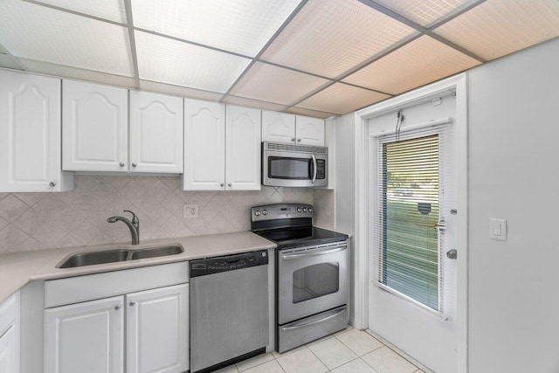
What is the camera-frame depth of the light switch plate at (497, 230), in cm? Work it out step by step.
Opposite edges: (498, 218), (498, 240)
True size across the line of sight ≈ 13.1 cm
Size in the image = 240 - 218 = 22 px
Focal length ≈ 240 px
Depth = focal length × true size / size in the image = 240 × 13.1 / 22 = 142.9 cm
